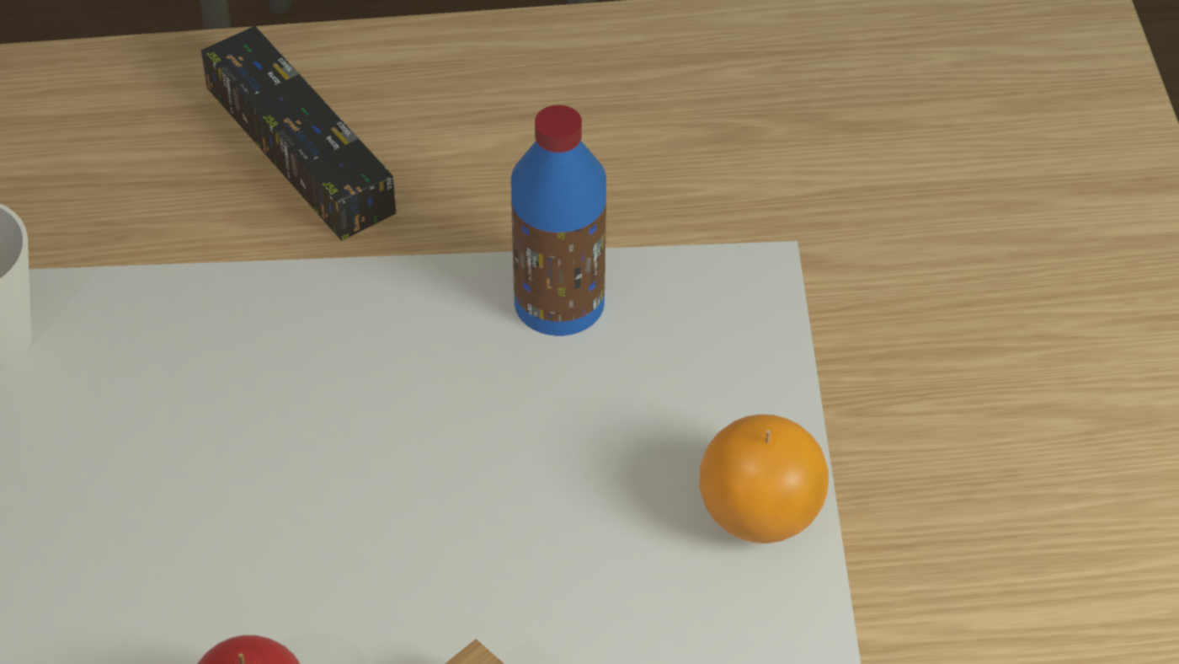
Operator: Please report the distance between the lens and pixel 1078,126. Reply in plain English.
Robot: The camera is separated from pixel 1078,126 by 1.79 m.
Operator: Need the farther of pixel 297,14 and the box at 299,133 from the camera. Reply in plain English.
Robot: Of pixel 297,14 and the box at 299,133, the one sitting further away is pixel 297,14.
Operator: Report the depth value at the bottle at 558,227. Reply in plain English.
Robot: The bottle at 558,227 sits 1.57 m from the camera.
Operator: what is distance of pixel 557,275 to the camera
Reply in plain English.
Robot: The depth at pixel 557,275 is 1.61 m.
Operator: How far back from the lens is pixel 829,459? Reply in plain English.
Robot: The distance from the camera to pixel 829,459 is 1.58 m.
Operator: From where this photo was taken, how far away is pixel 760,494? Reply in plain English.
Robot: The depth at pixel 760,494 is 1.49 m.
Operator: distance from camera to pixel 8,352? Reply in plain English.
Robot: The range from the camera to pixel 8,352 is 1.62 m.
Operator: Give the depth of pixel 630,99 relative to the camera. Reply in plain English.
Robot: Along the camera's viewing axis, pixel 630,99 is 1.80 m out.
